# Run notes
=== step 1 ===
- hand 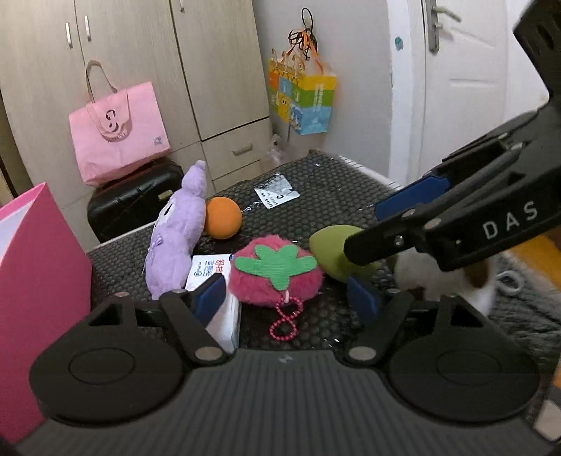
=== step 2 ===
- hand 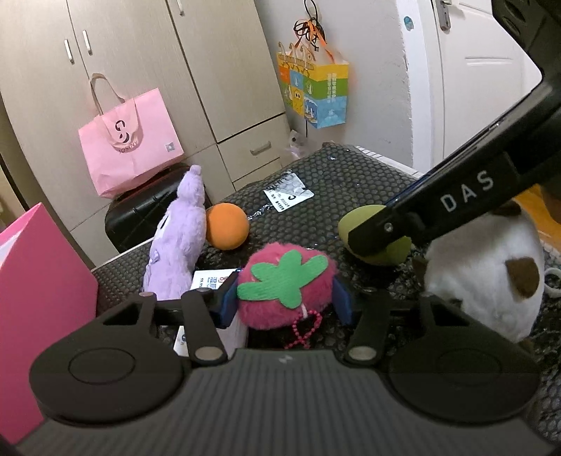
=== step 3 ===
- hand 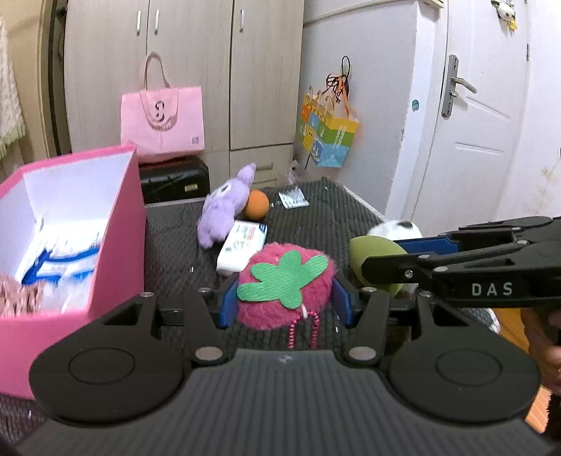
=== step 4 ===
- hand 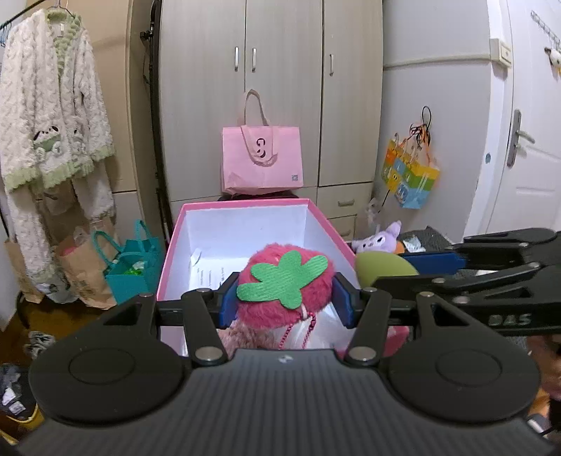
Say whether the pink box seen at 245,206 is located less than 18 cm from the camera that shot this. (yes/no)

No.

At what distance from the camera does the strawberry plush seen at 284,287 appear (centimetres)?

13.7 cm.

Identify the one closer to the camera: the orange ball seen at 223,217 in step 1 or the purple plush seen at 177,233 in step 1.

The purple plush.

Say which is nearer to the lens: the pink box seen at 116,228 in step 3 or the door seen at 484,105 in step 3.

The pink box.

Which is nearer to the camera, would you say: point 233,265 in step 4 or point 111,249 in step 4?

Point 233,265 in step 4.

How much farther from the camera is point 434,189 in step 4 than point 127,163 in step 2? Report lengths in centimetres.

23.7 cm.

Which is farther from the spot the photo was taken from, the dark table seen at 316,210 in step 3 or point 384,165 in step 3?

Point 384,165 in step 3.

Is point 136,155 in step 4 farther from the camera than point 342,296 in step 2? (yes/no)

Yes.

